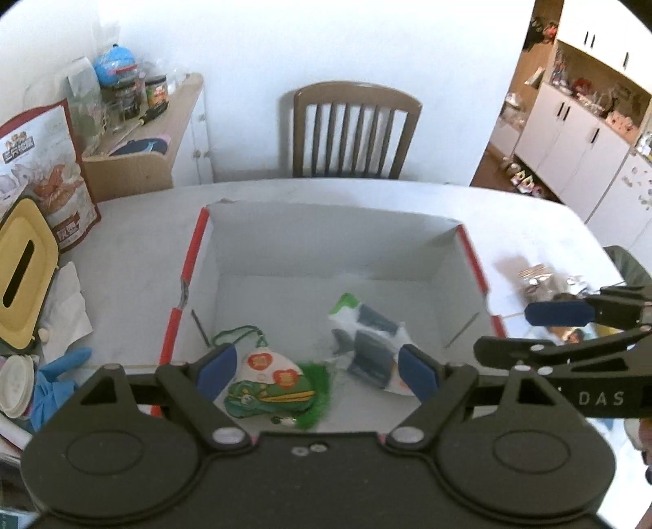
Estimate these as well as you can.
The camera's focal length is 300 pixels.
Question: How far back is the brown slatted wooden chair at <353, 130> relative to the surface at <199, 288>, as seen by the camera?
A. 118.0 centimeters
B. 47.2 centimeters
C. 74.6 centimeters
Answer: C.

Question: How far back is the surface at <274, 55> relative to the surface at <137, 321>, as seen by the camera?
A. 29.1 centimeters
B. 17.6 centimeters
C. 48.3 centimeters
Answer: C.

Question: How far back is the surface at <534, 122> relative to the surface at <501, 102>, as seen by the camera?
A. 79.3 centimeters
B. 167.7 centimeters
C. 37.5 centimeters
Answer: A.

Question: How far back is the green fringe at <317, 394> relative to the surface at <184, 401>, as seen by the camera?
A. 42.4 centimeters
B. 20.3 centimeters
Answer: B.

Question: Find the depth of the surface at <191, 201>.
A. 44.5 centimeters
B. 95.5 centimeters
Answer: A.

